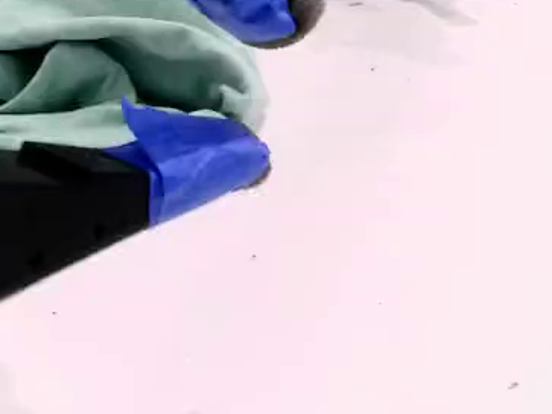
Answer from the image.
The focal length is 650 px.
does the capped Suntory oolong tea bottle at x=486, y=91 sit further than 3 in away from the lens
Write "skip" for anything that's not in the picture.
skip
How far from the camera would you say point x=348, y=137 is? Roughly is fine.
about 5 in
